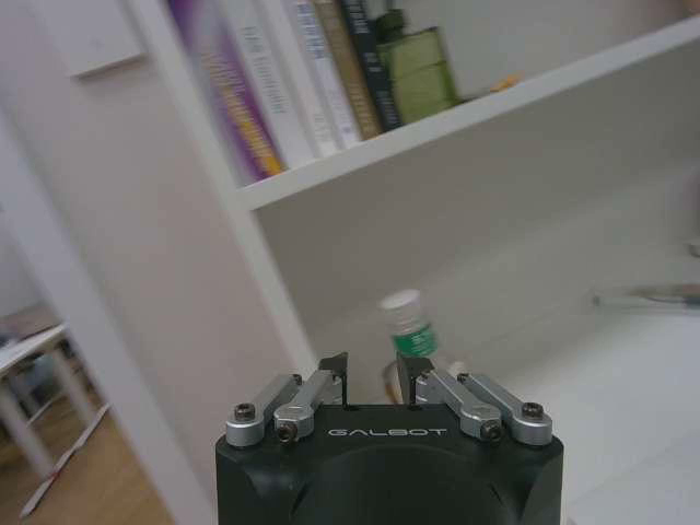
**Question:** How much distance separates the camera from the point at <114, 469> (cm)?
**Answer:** Depth: 236 cm.

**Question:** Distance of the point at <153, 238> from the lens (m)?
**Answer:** Looks like 0.54 m.

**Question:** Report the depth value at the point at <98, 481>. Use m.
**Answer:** Around 2.29 m.

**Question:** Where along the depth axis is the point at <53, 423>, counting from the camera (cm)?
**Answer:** The camera is 342 cm from the point at <53, 423>.

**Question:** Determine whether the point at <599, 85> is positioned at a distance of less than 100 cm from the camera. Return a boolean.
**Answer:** True

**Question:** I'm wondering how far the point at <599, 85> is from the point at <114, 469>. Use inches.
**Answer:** Roughly 110 in in a straight line.

